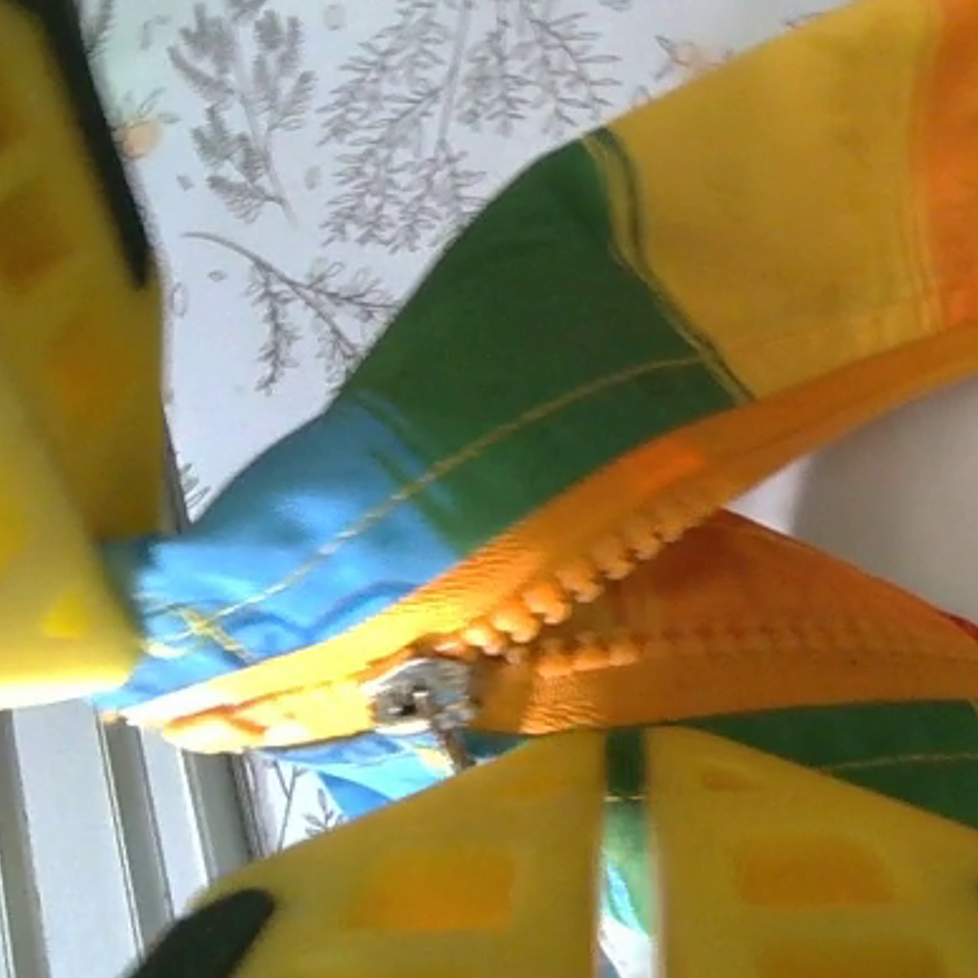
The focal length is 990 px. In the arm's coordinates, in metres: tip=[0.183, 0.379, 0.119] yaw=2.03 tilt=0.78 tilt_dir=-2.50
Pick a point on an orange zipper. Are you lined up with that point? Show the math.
Orange zipper: at (633, 558)
Spot straight below the gripper: (717, 753)
Offset right in the picture ≈ 0.002 m
Offset up in the picture ≈ 0.020 m
Picture right, in the arm's axes = (cos(yaw), sin(yaw)) = (cos(2.03), sin(2.03)) = (-0.443, 0.896)
Picture up, in the arm's axes = (-sin(yaw), cos(yaw)) = (-0.896, -0.443)
Move = offset right × picture right + offset up × picture up = 0.002 × (-0.443, 0.896) + 0.020 × (-0.896, -0.443) = (-0.019, -0.007) m
Target = tip + move = (0.183, 0.379) + (-0.019, -0.007) = (0.164, 0.372) m
Distance to move = √((-0.019)² + (-0.007)²) = 0.02025 m
Lined up (within 0.02 m)? 0.02025 ≥ 0.02, so no
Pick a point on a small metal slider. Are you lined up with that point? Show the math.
Small metal slider: at (409, 696)
Spot straight below the gripper: (717, 753)
Offset right in the picture ≈ -0.018 m
Offset up in the picture ≈ 0.008 m
Picture right, in the arm's axes = (cos(yaw), sin(yaw)) = (cos(2.03), sin(2.03)) = (-0.443, 0.896)
Picture up, in the arm's axes = (-sin(yaw), cos(yaw)) = (-0.896, -0.443)
Move = offset right × picture right + offset up × picture up = -0.018 × (-0.443, 0.896) + 0.008 × (-0.896, -0.443) = (0.001, -0.020) m
Target = tip + move = (0.183, 0.379) + (0.001, -0.020) = (0.184, 0.359) m
Distance to move = √(0.001² + (-0.020)²) = 0.02002 m
Lined up (within 0.02 m)? 0.02002 ≥ 0.02, so no
